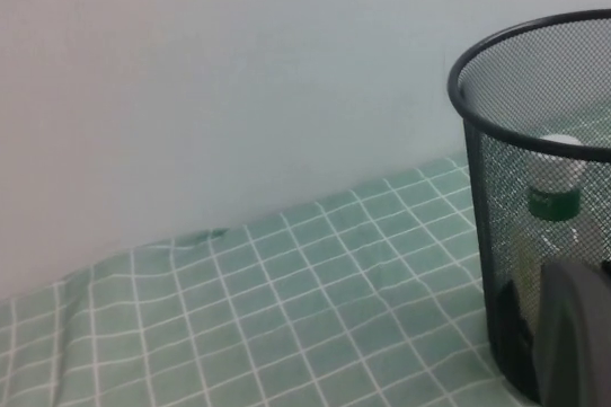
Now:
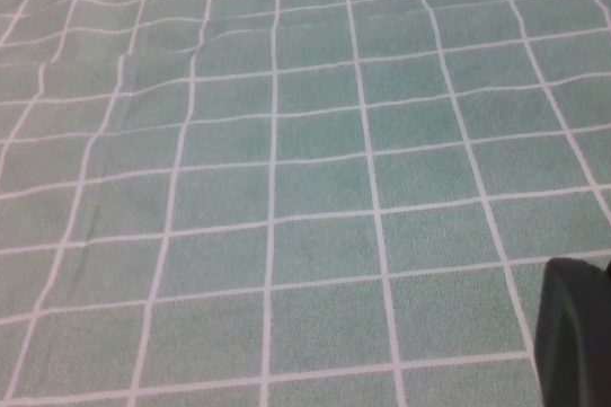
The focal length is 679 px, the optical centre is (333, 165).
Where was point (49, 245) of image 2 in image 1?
out of view
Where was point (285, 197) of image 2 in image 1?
out of view
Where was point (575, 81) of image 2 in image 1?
out of view
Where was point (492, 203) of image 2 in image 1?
out of view
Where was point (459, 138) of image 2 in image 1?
out of view
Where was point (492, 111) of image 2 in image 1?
out of view
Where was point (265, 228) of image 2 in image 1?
out of view
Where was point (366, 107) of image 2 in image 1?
out of view
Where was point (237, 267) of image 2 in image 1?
out of view
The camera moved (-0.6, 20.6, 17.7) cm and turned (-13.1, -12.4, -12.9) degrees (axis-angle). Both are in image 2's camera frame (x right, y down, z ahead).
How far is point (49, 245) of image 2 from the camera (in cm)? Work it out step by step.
Match in image 1: out of view, so can't triangulate
Depth: about 31.7 cm
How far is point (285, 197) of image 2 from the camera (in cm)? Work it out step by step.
Match in image 1: out of view, so can't triangulate
Depth: about 32.0 cm
